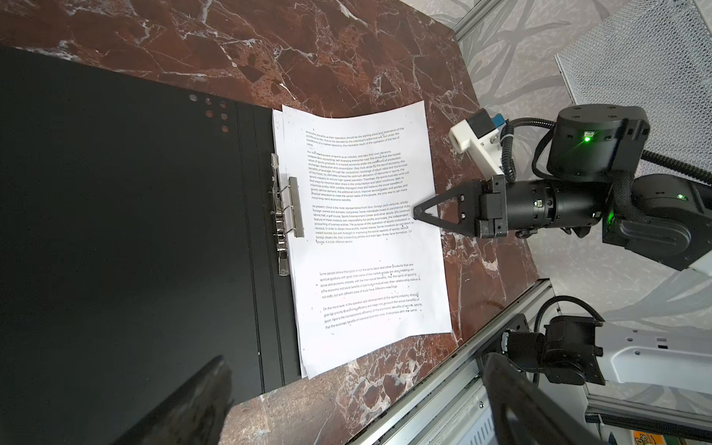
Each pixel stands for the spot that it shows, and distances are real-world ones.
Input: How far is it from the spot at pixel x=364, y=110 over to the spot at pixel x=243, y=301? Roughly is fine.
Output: Close to 34 centimeters.
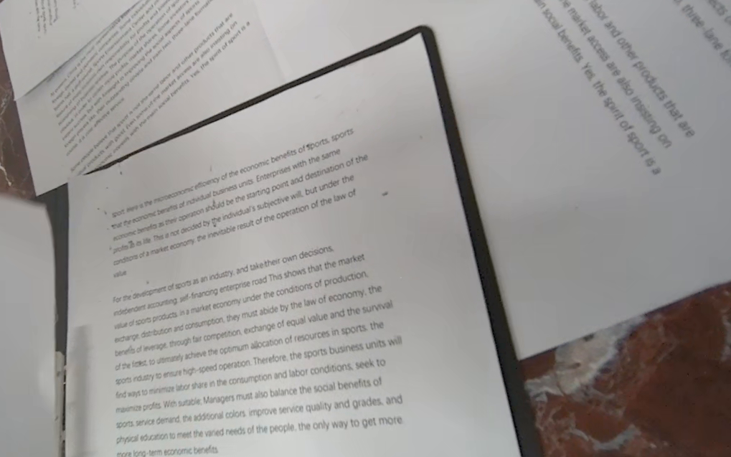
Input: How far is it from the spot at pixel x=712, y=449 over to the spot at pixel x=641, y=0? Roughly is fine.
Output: Close to 13 centimeters.
